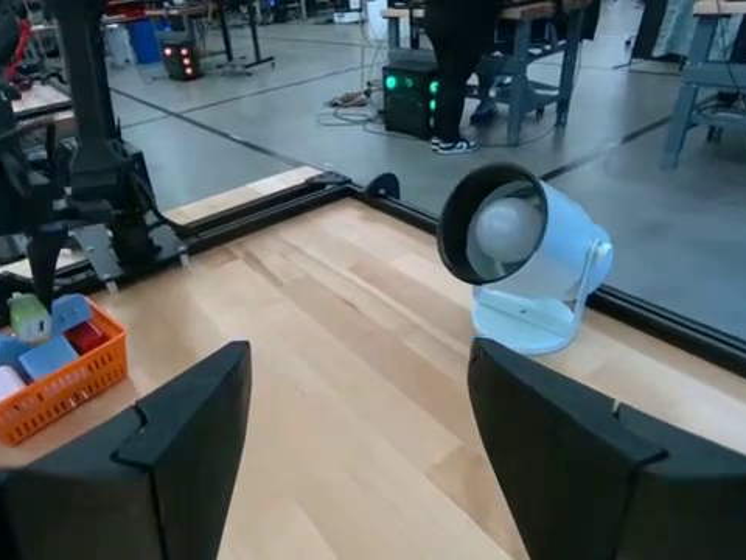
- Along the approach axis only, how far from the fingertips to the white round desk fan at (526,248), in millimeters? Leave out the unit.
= 323
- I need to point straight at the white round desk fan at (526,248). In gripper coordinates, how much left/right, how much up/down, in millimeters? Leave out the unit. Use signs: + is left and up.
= [-169, -76]
